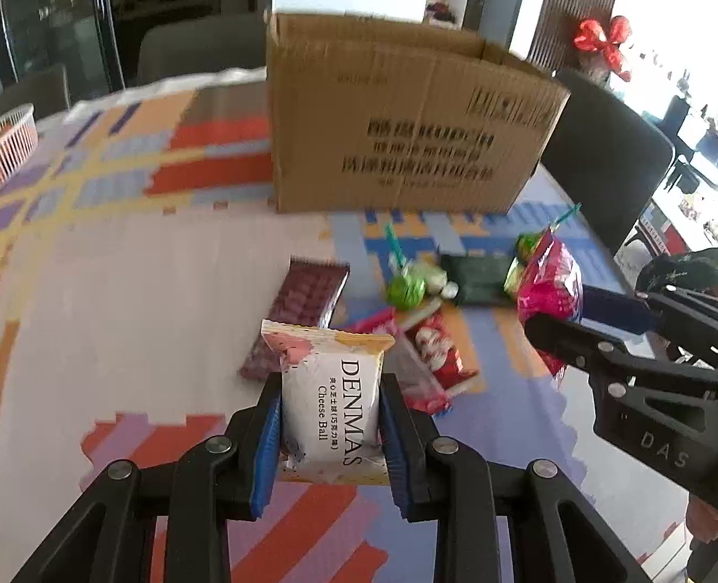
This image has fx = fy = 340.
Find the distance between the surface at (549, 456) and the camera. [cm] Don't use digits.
Eighteen centimetres

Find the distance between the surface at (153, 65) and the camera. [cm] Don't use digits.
Fifty-two centimetres

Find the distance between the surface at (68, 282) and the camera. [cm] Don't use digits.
Twenty-one centimetres

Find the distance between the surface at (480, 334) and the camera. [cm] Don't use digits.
Twenty-three centimetres

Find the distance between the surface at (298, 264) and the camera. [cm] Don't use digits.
Twenty-four centimetres

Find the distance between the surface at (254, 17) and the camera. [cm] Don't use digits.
Fifty-four centimetres

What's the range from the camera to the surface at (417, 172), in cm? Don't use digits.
Twenty-six centimetres

